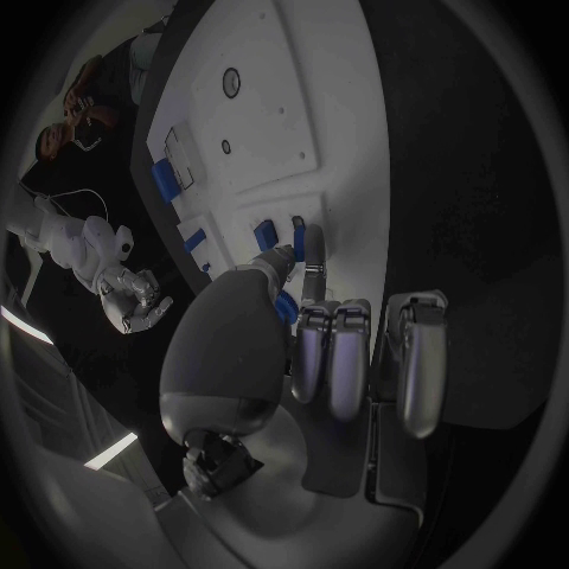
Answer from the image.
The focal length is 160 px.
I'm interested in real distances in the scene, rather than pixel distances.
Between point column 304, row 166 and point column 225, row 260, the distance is 21 centimeters.
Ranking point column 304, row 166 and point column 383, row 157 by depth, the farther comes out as point column 304, row 166.
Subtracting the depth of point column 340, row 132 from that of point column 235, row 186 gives 8 centimeters.
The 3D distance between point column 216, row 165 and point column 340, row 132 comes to 16 centimeters.
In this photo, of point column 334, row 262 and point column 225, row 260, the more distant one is point column 225, row 260.
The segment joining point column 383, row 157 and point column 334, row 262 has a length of 11 centimeters.
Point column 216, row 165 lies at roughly 18 centimeters from the camera.
